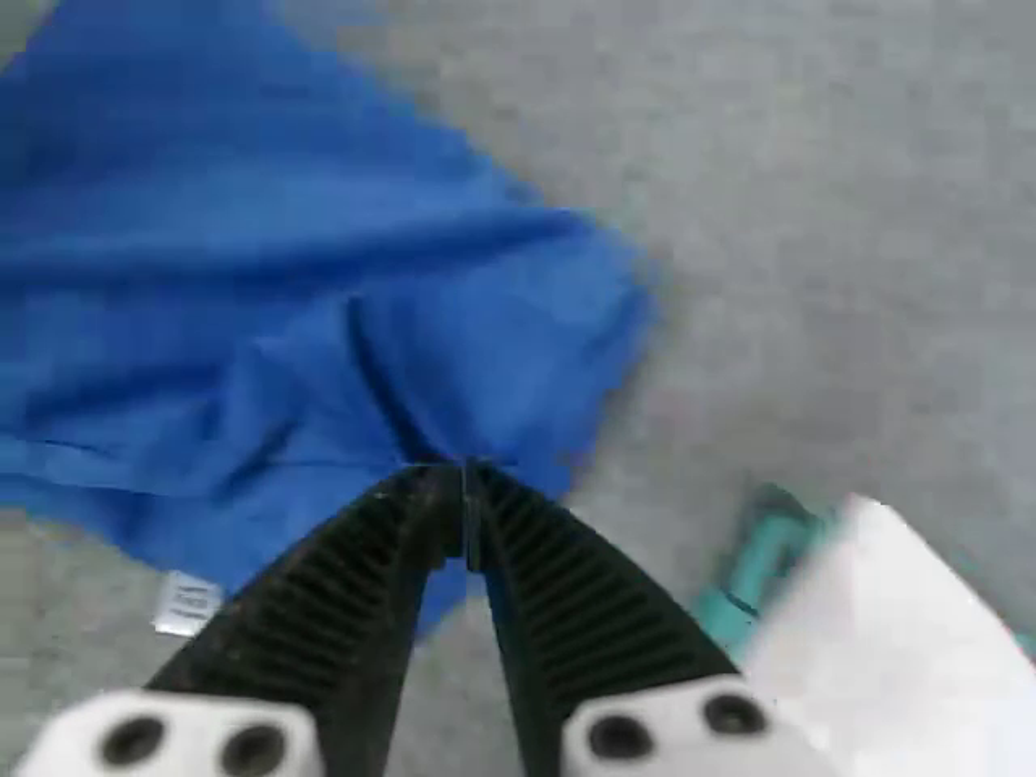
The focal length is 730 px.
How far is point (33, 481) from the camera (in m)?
0.202
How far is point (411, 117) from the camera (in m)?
0.209
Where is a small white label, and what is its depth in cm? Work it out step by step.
Location: (188, 599)
Edges: (178, 635), (197, 578)
Span in the image = √((197 - 178)² + (635 - 578)²) = 60 px
Actual span ≈ 1.8 cm
Depth = focal length × actual span / span in the image = 730 × 1.8 / 60 = 21.9 cm
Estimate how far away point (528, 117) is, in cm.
21.6
